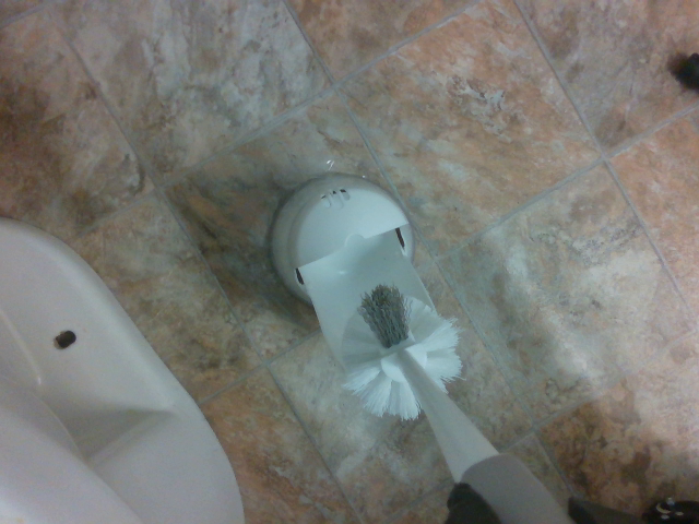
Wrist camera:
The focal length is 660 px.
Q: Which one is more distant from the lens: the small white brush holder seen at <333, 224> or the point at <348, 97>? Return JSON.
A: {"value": "point at <348, 97>"}
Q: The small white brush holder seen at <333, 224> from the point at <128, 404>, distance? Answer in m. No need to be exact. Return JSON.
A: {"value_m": 0.29}
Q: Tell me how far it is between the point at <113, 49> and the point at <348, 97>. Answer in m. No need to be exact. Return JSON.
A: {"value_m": 0.23}
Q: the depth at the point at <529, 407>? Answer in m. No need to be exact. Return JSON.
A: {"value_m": 0.67}
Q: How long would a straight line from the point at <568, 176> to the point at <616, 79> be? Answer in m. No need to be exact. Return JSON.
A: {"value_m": 0.11}
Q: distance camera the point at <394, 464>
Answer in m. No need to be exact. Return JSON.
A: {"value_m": 0.66}
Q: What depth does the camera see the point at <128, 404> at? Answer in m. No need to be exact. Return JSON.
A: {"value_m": 0.62}
